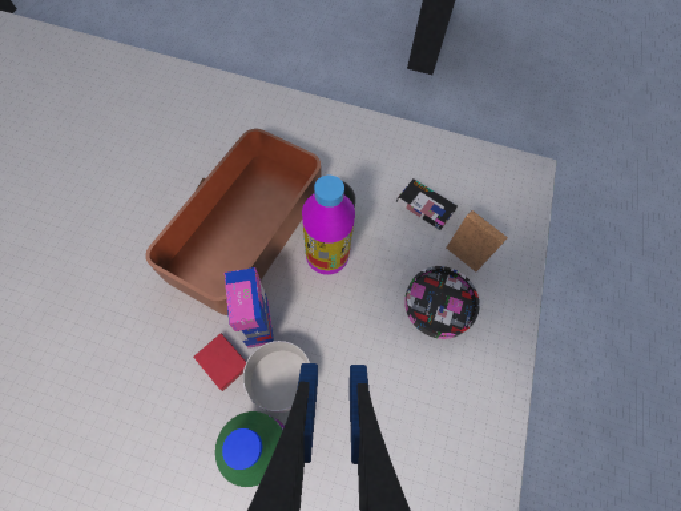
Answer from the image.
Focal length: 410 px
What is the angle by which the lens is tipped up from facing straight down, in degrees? 25 deg
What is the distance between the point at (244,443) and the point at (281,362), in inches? 6.4 in
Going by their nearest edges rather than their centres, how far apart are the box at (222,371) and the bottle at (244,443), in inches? 1.9 in
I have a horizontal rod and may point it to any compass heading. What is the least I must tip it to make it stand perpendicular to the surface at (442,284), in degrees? 90 deg
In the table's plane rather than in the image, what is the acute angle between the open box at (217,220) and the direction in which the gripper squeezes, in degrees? 63 deg
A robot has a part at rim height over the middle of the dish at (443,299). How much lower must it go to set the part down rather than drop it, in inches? 0.5 in
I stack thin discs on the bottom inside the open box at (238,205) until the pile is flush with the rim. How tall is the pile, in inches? 2.1 in
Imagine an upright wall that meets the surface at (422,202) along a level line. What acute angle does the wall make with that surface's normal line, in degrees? 1 deg
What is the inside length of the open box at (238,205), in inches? 9.0 in
